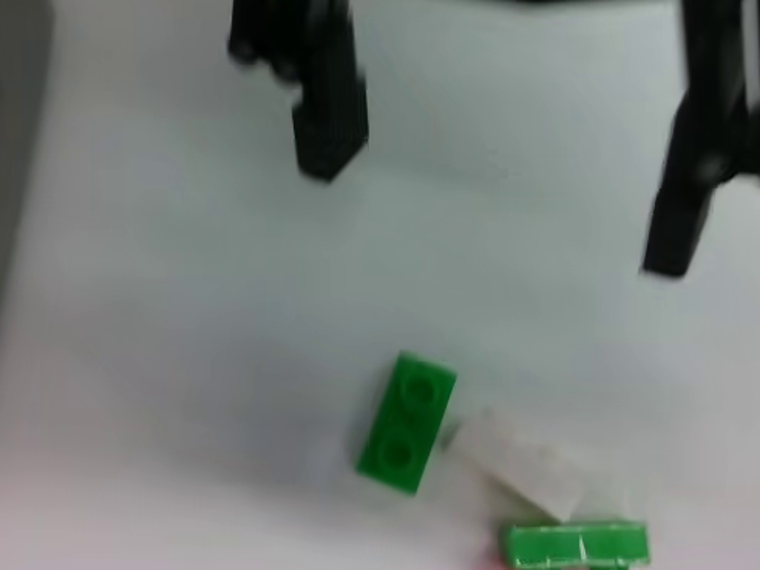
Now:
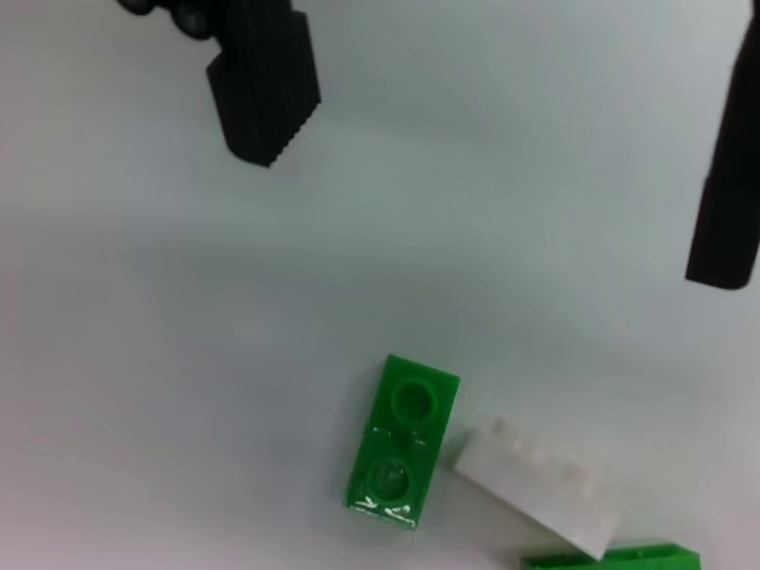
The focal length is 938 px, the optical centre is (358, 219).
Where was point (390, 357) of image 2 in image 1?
[401, 352]
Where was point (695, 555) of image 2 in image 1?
[642, 521]
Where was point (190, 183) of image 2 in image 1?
[245, 207]
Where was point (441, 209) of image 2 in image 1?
[447, 239]
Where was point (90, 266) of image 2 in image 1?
[160, 270]
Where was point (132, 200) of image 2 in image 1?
[197, 219]
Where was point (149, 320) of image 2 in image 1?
[206, 316]
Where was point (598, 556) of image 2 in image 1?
[563, 520]
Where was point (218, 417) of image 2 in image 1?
[258, 397]
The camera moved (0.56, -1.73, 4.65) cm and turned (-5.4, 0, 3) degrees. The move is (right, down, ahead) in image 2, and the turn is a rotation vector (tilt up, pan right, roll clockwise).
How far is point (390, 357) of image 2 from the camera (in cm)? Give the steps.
In image 1: (401, 352)
Lens distortion: small
Corrected for the turn = (401, 352) rotated by (5.4, 0, -3) degrees = (405, 260)
Parallax in y = 260 - 357 = -97 px
Pixels from centre = 260 - 219 = 41 px
Depth = (focal length * move down - pixels from centre * move ahead) / parallax = (938 * (-1.73) - 41 * 4.65) / (-97) = (-1622.74 - 190.65) / (-97) = -1813.39 / (-97) = 18.7 cm
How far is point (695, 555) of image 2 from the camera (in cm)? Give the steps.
In image 1: (642, 521)
Lens distortion: small
Corrected for the turn = (642, 521) rotated by (5.4, 0, -3) degrees = (648, 411)
Parallax in y = 411 - 555 = -144 px
Pixels from centre = 411 - 219 = 192 px
Depth = (focal length * move down - pixels from centre * move ahead) / parallax = (938 * (-1.73) - 192 * 4.65) / (-144) = (-1622.74 - 892.8) / (-144) = -2515.54 / (-144) = 17.5 cm
